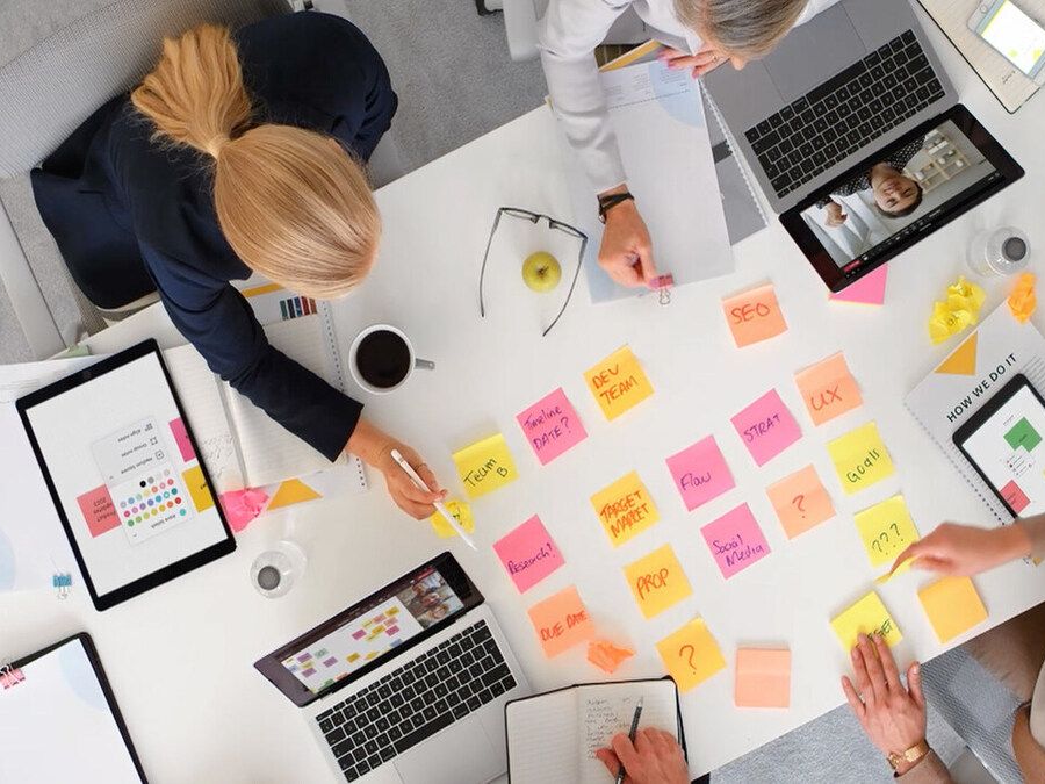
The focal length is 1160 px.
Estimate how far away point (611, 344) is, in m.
1.549
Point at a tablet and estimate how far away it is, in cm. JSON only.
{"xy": [123, 474], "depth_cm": 151.2}
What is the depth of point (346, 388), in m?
1.548
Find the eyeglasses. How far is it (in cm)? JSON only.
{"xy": [550, 224], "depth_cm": 155.4}
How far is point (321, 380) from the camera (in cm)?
151.0
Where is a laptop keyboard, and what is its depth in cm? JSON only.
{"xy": [844, 113], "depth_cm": 153.7}
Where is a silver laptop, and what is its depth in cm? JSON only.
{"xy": [406, 681], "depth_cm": 151.3}
